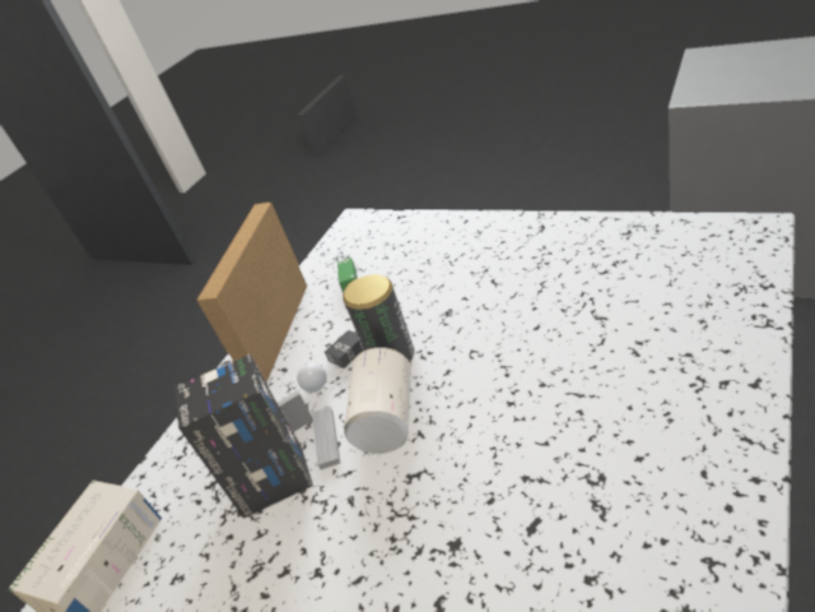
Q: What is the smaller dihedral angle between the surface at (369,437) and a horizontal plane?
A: 90°
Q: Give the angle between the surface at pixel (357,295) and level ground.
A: 0°
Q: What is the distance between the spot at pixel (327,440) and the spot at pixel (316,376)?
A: 10 centimetres
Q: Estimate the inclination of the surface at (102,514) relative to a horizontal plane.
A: 0°
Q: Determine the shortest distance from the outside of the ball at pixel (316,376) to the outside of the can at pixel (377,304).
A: 6 centimetres
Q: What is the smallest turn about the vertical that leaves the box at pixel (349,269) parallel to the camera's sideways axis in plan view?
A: 82°
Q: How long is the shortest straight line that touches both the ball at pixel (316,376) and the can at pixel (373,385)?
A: 5 centimetres
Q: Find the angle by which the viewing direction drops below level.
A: 37°
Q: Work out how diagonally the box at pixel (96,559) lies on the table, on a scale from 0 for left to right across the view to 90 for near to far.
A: 70°
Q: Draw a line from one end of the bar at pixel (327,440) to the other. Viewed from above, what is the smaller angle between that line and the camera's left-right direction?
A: 79°
